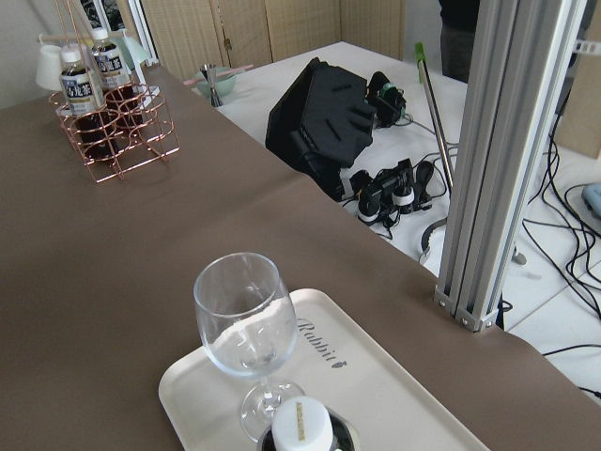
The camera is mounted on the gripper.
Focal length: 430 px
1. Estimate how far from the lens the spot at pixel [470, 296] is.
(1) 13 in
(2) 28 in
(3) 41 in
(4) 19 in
(4) 19 in
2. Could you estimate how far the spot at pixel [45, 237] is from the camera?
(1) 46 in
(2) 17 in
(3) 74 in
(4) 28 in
(4) 28 in
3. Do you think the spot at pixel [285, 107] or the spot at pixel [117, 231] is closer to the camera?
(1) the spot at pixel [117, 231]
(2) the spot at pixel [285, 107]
(1) the spot at pixel [117, 231]
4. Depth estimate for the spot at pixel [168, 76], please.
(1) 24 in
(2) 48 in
(2) 48 in
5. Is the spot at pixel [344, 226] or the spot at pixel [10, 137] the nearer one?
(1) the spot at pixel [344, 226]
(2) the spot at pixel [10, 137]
(1) the spot at pixel [344, 226]
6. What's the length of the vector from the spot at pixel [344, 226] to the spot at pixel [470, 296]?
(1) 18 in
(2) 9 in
(2) 9 in
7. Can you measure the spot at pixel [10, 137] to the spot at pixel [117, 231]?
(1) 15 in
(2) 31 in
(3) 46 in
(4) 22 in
(4) 22 in
